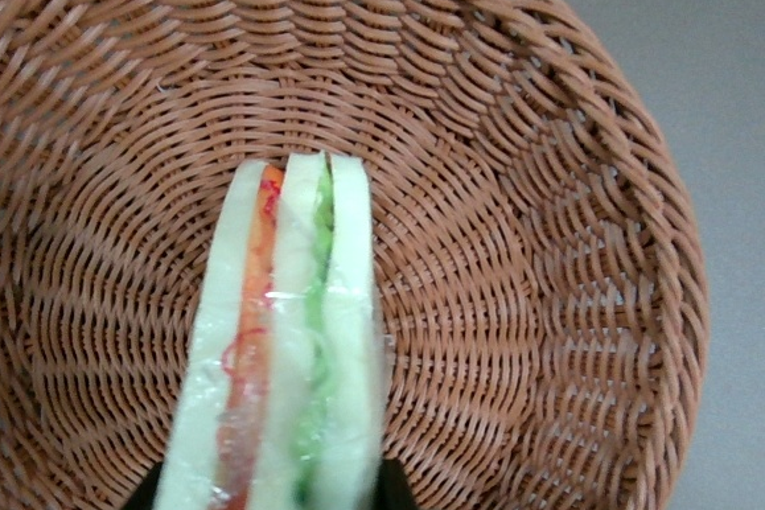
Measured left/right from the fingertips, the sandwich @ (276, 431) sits 6mm to the left.
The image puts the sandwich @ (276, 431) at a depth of 132mm.
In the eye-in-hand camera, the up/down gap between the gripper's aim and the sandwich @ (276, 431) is 28mm up.
